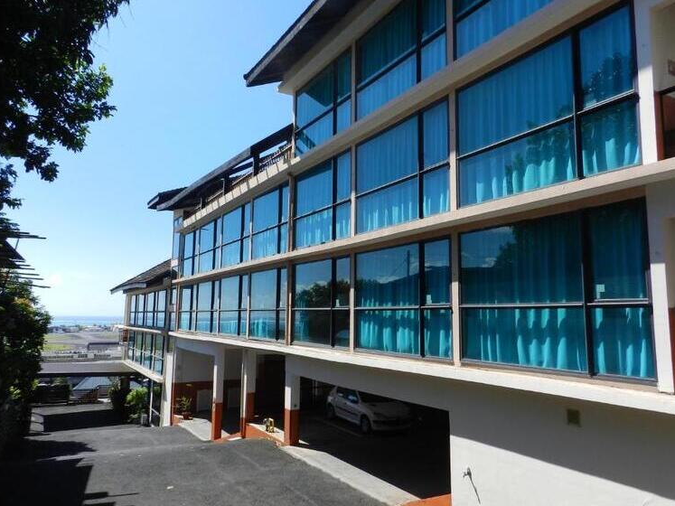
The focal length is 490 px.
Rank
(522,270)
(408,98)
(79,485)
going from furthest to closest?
(79,485)
(408,98)
(522,270)

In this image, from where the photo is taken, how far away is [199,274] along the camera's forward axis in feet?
67.8

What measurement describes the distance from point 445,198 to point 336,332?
4512 millimetres

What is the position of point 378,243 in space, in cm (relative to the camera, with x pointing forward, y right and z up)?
(1021, 85, 20)

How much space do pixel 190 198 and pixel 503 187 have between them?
1904 centimetres

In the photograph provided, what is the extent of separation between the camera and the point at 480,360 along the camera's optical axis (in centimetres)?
767

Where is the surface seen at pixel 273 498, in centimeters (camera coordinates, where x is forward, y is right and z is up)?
(997, -132, -504)

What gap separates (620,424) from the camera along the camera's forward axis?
5899 millimetres

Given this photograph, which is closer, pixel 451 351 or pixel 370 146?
pixel 451 351

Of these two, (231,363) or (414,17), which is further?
(231,363)

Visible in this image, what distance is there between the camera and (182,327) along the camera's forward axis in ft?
76.3

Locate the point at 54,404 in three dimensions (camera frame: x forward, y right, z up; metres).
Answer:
(36.72, -21.49, -11.50)

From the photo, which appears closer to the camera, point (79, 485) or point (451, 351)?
point (451, 351)

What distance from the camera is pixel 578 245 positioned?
6498 mm

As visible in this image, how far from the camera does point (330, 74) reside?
40.7ft

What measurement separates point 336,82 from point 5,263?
15.6 metres

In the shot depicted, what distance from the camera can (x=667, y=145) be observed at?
18.7 ft

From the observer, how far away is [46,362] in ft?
131

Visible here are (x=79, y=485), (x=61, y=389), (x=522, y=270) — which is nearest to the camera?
(x=522, y=270)

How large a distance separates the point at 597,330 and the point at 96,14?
8.52m

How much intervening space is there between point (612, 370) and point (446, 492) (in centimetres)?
580

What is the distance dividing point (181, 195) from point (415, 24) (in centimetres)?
1628

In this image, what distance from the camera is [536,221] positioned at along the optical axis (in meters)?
7.07
